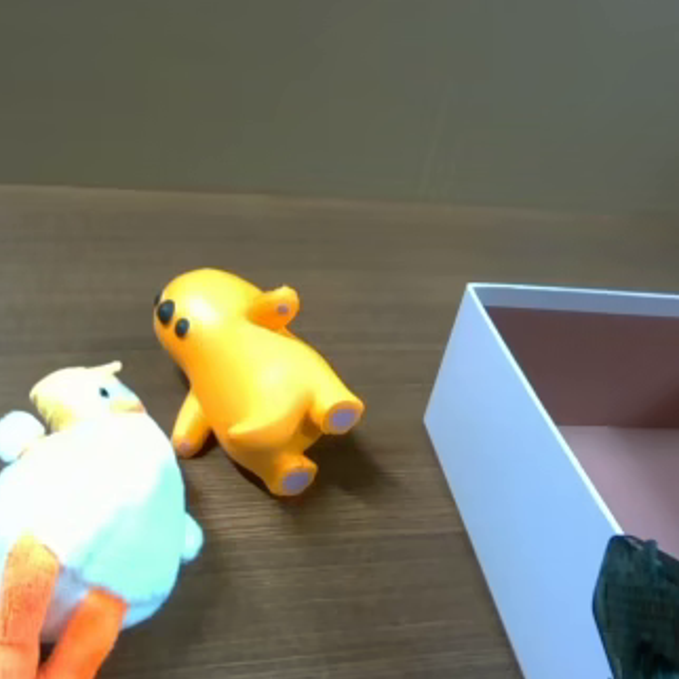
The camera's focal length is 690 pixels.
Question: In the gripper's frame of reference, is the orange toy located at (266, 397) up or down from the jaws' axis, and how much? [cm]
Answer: down by 9.2 cm

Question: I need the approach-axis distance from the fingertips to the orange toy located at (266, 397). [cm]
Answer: 19.2 cm

